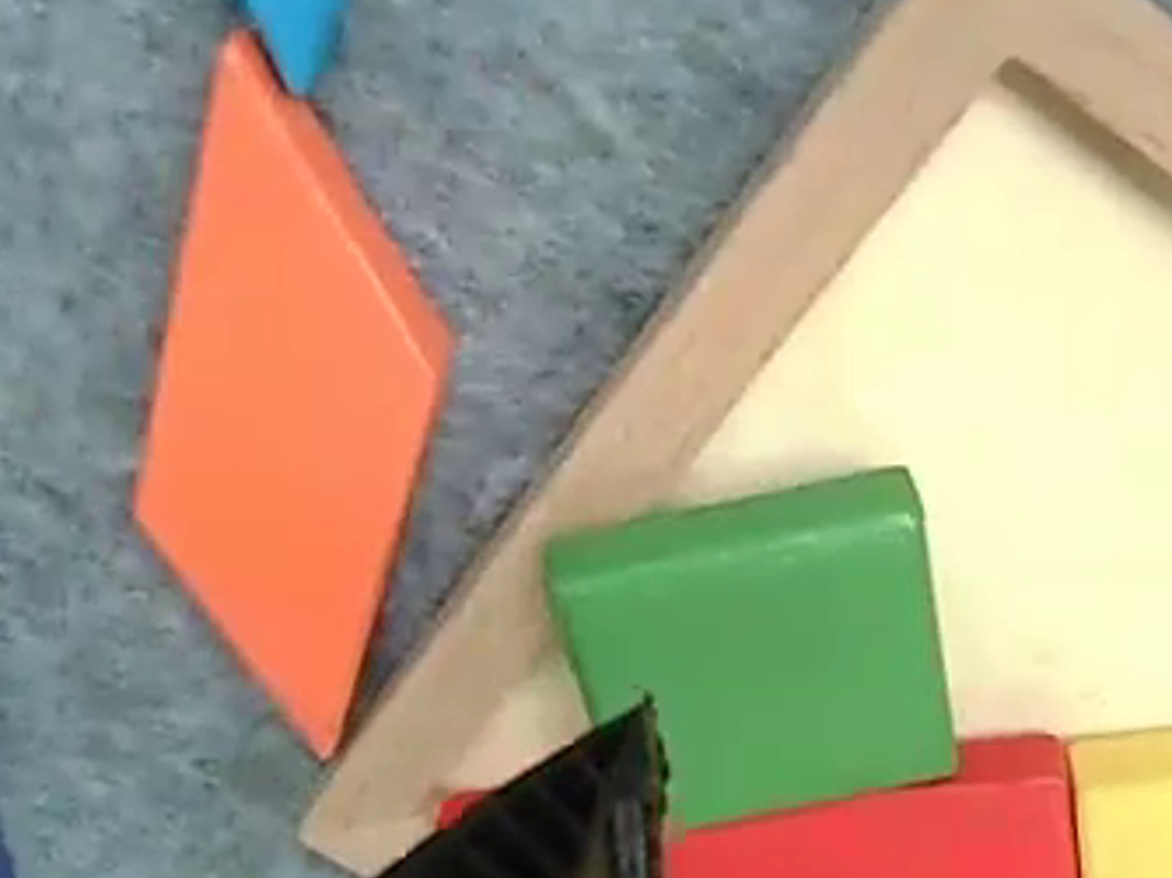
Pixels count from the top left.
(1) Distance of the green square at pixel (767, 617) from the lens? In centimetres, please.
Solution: 15.0
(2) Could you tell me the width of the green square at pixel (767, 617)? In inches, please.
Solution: 1.4
